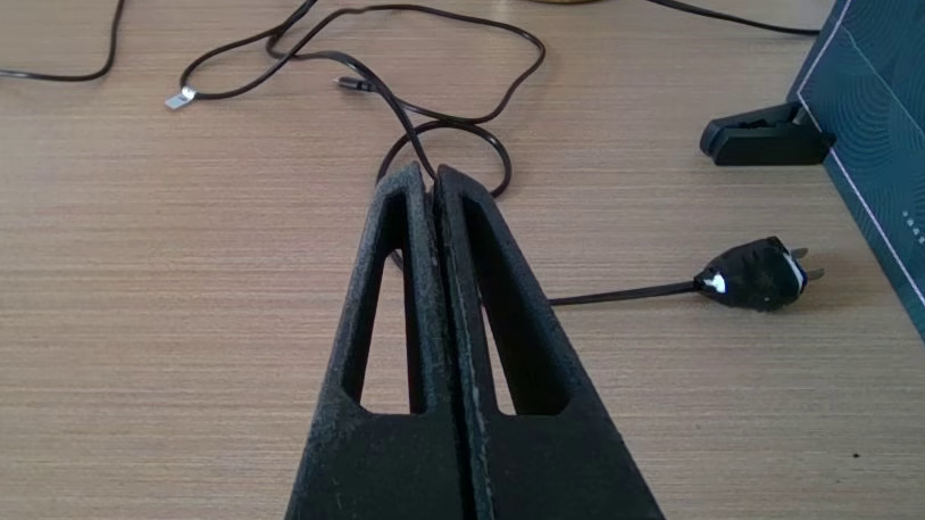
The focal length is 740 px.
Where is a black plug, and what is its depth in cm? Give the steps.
Pixel: (756, 278)
Edges: (742, 244), (774, 309)
Apparent size = √((774 - 742)² + (309 - 244)²) = 72 px
Real size ≈ 3.2 cm
Depth = focal length · real size / apparent size = 740 · 3.2 / 72 = 32.9 cm
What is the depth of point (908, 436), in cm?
29.8
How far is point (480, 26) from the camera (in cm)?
49.0
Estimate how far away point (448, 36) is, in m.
0.48
